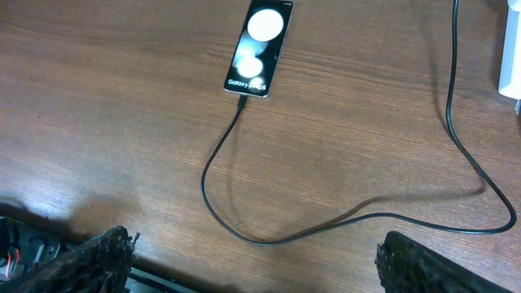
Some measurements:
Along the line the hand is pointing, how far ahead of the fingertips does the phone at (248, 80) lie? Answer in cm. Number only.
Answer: 33.0
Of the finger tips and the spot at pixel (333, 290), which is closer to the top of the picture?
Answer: the finger tips
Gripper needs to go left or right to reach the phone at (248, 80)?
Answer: left
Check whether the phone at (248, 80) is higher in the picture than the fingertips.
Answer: yes
